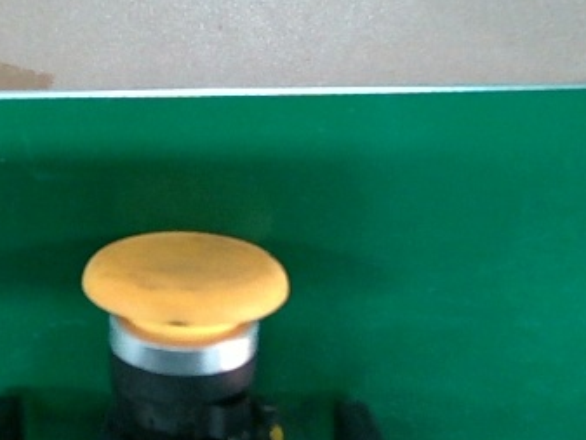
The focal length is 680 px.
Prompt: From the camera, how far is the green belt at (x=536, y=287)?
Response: About 153 millimeters.

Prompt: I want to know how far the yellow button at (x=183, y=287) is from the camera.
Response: About 124 millimeters.

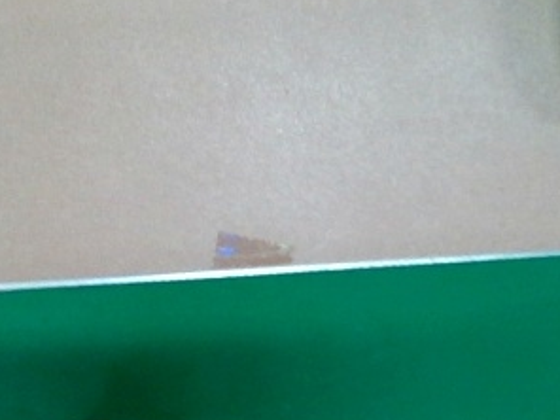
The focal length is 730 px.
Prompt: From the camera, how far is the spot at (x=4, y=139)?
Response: About 275 millimeters.

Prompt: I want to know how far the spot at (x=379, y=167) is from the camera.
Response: About 281 millimeters.

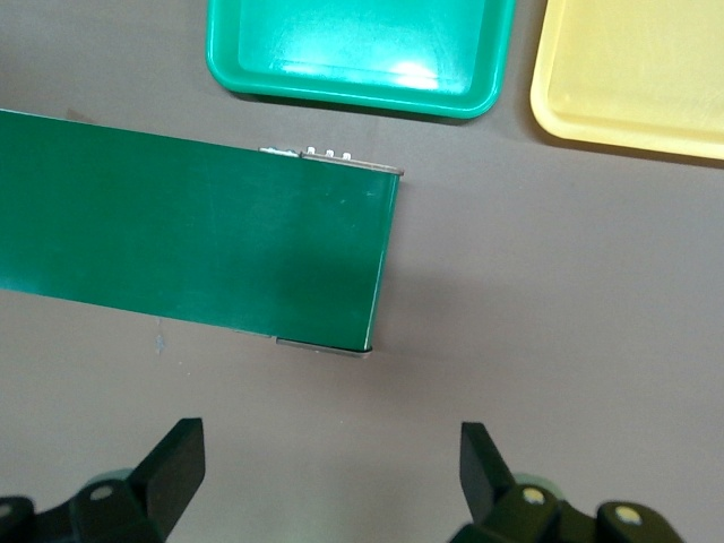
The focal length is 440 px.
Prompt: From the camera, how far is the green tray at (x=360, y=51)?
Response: About 386 millimeters.

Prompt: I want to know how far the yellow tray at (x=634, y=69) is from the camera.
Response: About 377 millimeters.

